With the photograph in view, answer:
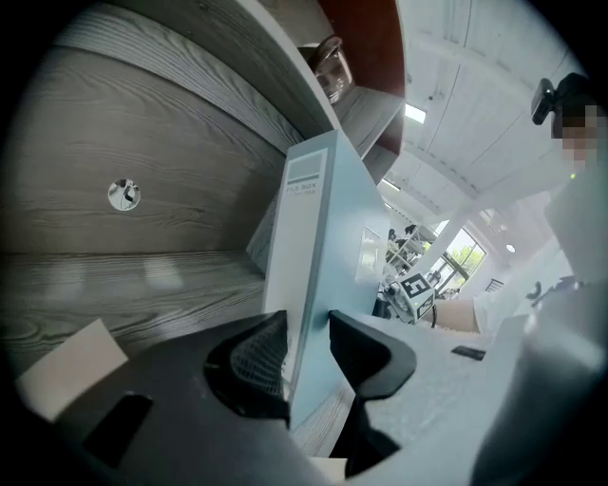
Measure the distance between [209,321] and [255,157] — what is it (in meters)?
0.304

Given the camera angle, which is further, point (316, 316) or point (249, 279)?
point (249, 279)

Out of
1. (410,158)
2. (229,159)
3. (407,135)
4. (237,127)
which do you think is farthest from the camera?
(410,158)

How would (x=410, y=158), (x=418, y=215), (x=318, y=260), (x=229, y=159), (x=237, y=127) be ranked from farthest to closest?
(x=418, y=215)
(x=410, y=158)
(x=229, y=159)
(x=237, y=127)
(x=318, y=260)

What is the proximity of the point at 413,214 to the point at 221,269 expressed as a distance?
16.074 feet

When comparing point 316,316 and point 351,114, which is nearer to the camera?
point 316,316

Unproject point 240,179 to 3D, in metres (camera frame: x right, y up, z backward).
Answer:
(-0.129, 0.122, -0.259)

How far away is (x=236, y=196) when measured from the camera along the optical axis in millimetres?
278

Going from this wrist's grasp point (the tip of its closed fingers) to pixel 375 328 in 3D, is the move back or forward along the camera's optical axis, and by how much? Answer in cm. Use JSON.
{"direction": "back", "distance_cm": 4.4}

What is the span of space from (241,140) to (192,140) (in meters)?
0.082

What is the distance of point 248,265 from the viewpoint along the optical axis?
36.2 centimetres

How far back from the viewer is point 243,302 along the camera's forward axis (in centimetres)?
26.4

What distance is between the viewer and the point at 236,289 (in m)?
0.278

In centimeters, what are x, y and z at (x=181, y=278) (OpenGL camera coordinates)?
(-22.8, -7.0, -21.2)

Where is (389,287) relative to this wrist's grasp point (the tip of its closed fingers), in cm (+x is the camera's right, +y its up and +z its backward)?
(18.7, -5.5, -19.1)

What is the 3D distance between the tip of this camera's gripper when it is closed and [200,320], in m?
0.203

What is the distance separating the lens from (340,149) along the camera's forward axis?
0.097m

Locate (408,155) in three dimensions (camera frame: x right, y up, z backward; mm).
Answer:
(2246, 1889, -2482)

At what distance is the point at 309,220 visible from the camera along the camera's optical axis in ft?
0.324

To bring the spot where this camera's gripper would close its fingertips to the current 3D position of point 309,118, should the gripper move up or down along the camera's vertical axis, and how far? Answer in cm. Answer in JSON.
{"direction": "up", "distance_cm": 22.9}

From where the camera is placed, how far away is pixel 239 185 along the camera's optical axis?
267 millimetres

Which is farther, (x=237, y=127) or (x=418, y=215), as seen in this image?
(x=418, y=215)

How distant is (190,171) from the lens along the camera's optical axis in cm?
17.8

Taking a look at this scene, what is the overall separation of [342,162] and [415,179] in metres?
4.480

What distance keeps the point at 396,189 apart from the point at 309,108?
497.4cm

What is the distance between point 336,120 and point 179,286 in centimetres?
35.5

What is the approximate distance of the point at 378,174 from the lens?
0.463 m
